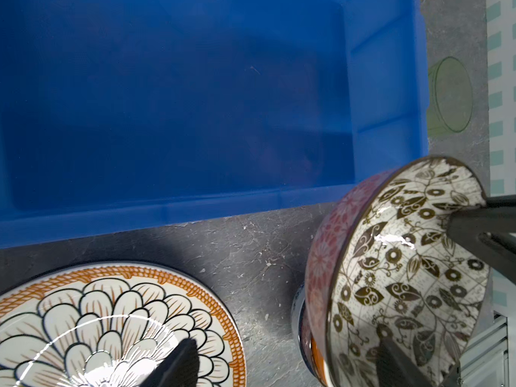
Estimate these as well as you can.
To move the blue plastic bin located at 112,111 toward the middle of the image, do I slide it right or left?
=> right
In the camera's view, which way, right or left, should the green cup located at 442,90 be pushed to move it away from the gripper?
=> right
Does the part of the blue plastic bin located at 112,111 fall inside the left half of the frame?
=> yes
